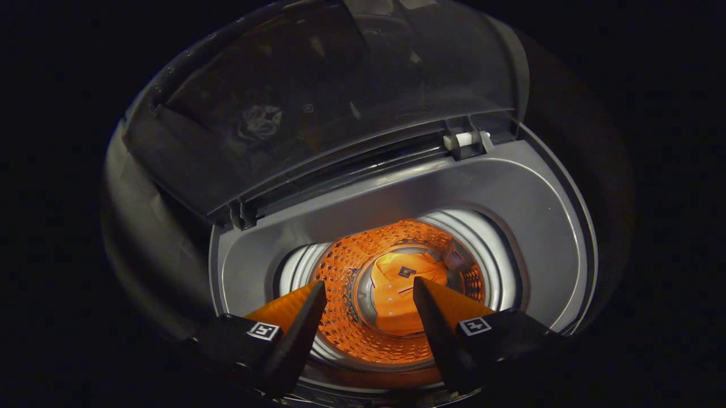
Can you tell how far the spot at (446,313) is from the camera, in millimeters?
87

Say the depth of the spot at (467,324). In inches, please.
2.5

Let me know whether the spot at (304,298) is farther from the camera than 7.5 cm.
yes

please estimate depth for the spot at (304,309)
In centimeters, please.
10.0

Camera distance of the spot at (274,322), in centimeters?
7.5

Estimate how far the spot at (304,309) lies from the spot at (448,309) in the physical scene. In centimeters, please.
9.6

